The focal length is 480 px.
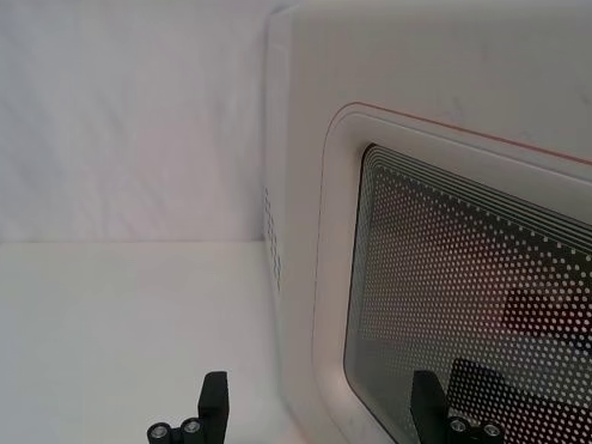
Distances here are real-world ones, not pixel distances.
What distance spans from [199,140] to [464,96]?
1.356 feet

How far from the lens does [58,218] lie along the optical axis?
529 millimetres

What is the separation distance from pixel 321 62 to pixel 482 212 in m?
0.103

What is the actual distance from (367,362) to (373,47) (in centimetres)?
14.2

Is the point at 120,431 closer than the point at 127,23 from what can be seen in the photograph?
Yes

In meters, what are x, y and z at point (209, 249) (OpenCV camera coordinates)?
(-0.099, 0.032, 0.544)

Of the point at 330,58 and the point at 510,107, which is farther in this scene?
the point at 330,58

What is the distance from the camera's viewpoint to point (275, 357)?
387 mm

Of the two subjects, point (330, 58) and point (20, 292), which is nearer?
point (330, 58)

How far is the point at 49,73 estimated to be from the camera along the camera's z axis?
18.50 inches

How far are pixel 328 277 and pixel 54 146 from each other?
0.390 metres

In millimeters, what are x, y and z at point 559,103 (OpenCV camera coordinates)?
(62, -28, 112)

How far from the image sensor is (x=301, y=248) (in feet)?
0.847

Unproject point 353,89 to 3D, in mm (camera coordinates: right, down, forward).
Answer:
(23, -53, 191)

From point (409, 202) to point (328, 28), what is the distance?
83mm

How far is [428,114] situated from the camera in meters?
0.153

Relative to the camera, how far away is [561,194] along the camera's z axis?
0.116 meters

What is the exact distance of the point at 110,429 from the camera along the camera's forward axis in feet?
1.019

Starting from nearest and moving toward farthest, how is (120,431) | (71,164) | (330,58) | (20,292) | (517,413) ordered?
1. (517,413)
2. (330,58)
3. (120,431)
4. (20,292)
5. (71,164)

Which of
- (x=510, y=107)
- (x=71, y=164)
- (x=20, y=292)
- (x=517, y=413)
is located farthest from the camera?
(x=71, y=164)

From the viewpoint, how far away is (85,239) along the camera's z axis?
54.2 cm

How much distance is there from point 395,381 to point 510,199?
0.345 ft

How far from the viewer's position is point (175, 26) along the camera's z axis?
469 mm
